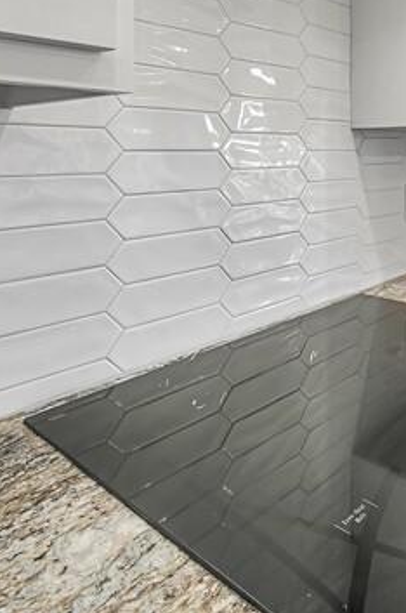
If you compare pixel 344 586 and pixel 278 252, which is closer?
pixel 344 586

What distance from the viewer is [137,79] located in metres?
0.96

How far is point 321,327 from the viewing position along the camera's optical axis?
4.45ft

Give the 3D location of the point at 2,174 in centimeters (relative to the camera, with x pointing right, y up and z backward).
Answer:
(-29, 20, -84)

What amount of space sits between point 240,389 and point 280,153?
548 millimetres

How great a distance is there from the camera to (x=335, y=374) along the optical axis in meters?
1.12

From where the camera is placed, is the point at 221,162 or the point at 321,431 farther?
the point at 221,162

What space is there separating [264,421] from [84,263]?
37 cm

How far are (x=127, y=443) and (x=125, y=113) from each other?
1.70 feet

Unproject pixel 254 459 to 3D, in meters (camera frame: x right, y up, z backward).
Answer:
(0.07, -0.19, -0.84)

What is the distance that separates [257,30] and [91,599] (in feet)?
3.43

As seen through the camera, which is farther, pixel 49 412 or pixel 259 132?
pixel 259 132

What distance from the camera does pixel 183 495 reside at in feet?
2.47

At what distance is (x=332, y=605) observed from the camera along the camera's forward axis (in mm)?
578

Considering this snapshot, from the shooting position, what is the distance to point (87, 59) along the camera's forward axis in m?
0.53

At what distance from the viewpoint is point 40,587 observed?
61 cm

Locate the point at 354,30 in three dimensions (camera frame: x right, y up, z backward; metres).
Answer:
(0.40, 0.73, -1.41)

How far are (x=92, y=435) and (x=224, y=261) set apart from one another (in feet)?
1.54

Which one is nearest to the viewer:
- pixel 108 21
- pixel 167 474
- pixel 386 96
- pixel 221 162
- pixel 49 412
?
pixel 108 21

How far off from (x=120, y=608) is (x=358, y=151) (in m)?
1.26

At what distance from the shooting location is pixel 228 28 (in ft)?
3.61

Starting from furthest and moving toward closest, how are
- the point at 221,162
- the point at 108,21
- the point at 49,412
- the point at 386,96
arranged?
the point at 386,96
the point at 221,162
the point at 49,412
the point at 108,21

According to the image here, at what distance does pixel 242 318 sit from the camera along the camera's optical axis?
129 cm
